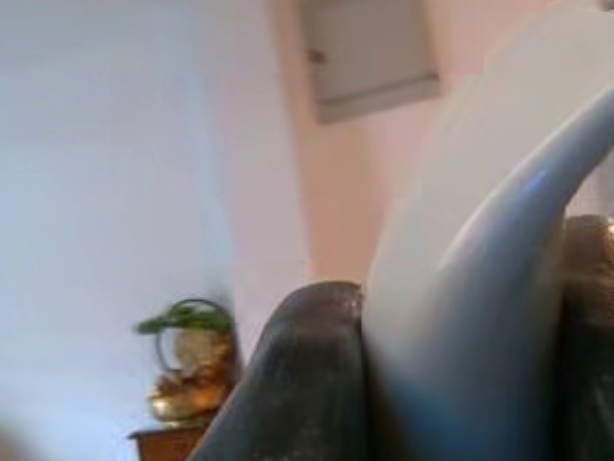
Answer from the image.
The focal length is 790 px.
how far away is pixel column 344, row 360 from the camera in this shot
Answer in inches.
2.9
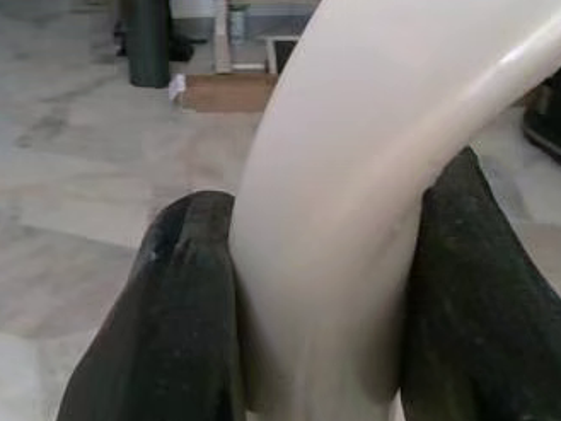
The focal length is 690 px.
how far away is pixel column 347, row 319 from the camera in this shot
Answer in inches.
2.9
